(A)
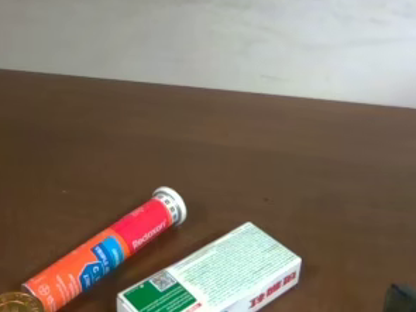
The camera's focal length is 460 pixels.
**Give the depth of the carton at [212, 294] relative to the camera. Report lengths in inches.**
11.3 inches

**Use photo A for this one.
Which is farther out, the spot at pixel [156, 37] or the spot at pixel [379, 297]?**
the spot at pixel [156, 37]

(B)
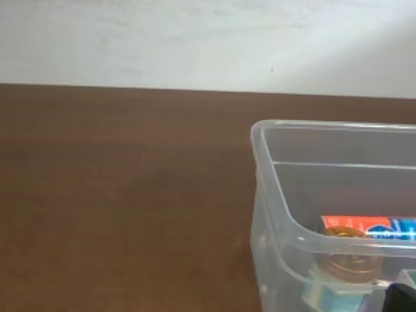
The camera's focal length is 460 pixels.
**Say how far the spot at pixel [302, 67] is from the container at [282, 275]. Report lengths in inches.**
16.5 inches

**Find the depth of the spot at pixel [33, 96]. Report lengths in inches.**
22.6 inches

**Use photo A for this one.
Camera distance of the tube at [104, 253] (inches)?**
12.5 inches

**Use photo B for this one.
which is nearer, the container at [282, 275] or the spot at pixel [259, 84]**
the container at [282, 275]

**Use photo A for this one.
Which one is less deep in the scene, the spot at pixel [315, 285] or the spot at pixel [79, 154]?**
the spot at pixel [315, 285]

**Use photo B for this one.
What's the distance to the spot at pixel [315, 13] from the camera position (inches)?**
23.1 inches

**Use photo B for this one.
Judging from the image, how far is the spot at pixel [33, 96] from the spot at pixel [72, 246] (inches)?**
11.8 inches

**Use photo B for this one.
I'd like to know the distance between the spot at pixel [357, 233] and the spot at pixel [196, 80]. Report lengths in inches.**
13.4 inches

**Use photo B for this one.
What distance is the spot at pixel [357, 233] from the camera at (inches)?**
13.7 inches

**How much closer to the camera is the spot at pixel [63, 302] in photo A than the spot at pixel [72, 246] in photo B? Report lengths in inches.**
2.0 inches

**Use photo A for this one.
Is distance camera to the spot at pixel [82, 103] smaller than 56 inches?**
yes

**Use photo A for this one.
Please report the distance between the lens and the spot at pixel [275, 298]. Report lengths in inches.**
12.7 inches

